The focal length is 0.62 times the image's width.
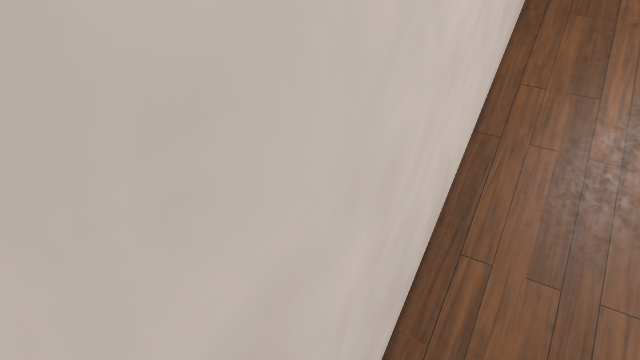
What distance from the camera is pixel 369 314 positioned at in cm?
101.6

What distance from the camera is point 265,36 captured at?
0.297m

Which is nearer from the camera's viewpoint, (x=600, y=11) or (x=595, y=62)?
(x=595, y=62)

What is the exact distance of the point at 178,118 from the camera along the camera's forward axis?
0.804 feet

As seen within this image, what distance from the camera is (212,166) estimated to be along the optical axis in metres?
0.288

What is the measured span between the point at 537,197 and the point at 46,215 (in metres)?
1.958

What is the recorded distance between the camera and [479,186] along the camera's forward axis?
188.4 cm

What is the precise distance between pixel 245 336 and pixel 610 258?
5.633ft

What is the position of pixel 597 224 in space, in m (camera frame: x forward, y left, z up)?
(1.688, -1.167, -0.187)

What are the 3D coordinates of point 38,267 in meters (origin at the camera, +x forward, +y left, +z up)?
(0.194, 0.136, -0.042)

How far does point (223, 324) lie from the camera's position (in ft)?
1.213

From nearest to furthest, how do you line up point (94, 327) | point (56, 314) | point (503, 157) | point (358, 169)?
point (56, 314)
point (94, 327)
point (358, 169)
point (503, 157)

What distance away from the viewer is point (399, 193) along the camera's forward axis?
0.899 metres

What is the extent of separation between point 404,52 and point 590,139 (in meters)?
1.764

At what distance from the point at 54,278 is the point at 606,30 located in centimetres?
294.7

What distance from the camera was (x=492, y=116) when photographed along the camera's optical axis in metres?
2.112

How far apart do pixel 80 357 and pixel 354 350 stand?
0.841 meters

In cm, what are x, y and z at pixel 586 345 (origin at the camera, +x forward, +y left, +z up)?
(144.1, -95.7, -59.4)

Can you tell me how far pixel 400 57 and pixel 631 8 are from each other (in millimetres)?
2658

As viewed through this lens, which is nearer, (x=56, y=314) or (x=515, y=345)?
(x=56, y=314)

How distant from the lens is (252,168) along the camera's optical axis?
13.18 inches

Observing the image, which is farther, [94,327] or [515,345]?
[515,345]

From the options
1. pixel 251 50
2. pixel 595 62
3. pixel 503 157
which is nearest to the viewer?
pixel 251 50
